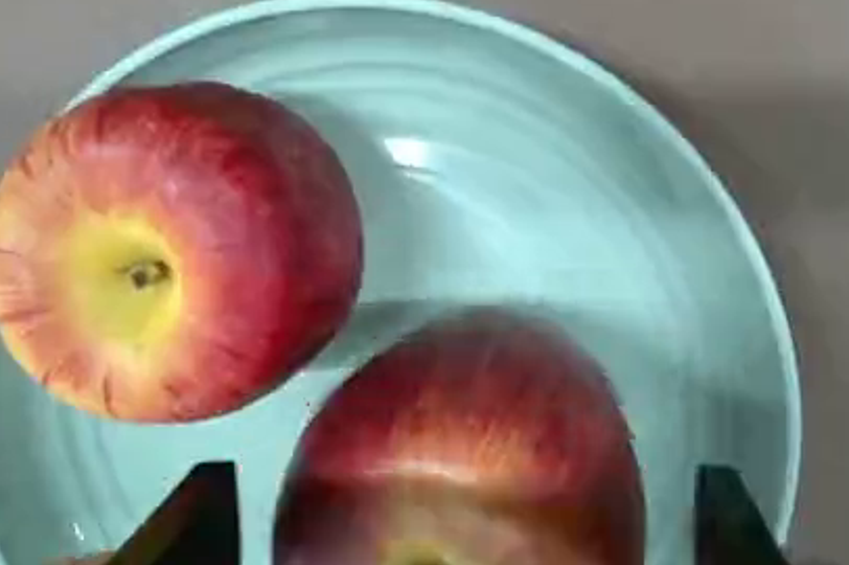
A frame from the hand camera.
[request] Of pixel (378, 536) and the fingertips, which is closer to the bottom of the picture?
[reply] pixel (378, 536)
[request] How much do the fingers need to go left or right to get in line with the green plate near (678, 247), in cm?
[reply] 4.5 cm right
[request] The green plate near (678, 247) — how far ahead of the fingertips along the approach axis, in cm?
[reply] 3.4 cm
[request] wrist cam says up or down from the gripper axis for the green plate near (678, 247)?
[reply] up
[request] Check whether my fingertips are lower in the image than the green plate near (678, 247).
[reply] yes
